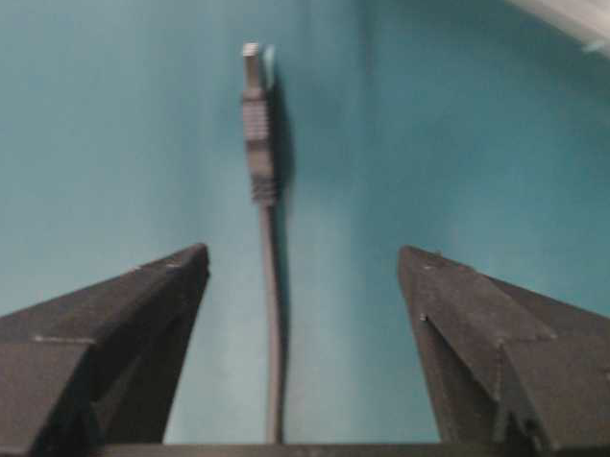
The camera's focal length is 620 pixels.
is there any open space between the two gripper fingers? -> Yes, the two fingers are apart with a gap between them.
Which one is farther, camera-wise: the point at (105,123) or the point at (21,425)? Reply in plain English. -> It's the point at (105,123).
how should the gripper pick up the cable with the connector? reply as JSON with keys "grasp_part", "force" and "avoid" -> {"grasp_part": "sides of the connector body", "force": "gentle but firm", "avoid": "pulling on the cord or squeezing the tip"}
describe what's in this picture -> A dark grey cable with a connector on its end lies on a teal surface between two dark gripper fingers, with part of a pale object in the top right corner.
